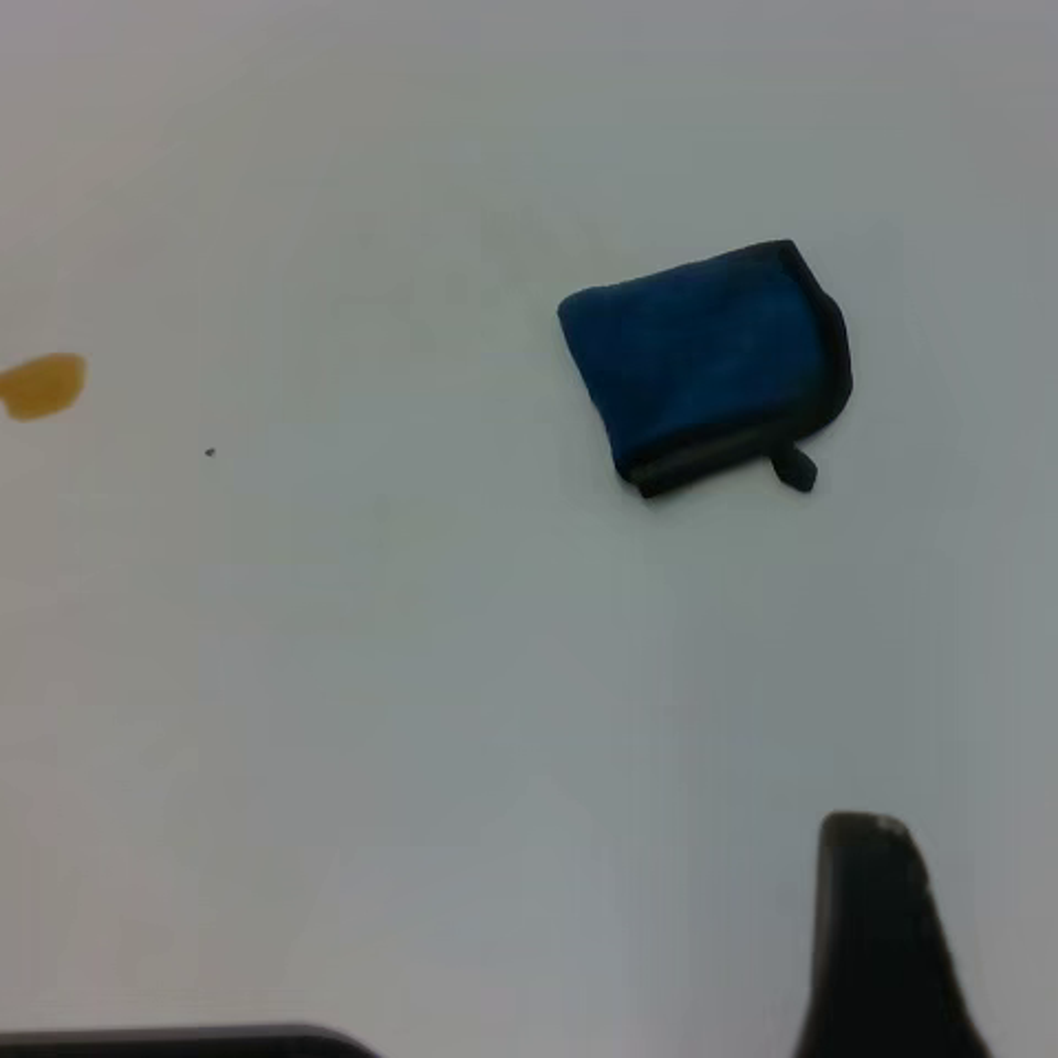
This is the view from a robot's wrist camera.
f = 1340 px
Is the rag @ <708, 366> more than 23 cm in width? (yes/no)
No
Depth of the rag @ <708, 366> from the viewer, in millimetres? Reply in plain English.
The camera is separated from the rag @ <708, 366> by 570 mm.
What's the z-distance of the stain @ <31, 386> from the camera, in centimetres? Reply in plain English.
The stain @ <31, 386> sits 60.5 cm from the camera.
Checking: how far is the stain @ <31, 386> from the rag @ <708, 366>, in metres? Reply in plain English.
The real-world distance between the stain @ <31, 386> and the rag @ <708, 366> is approximately 0.303 m.
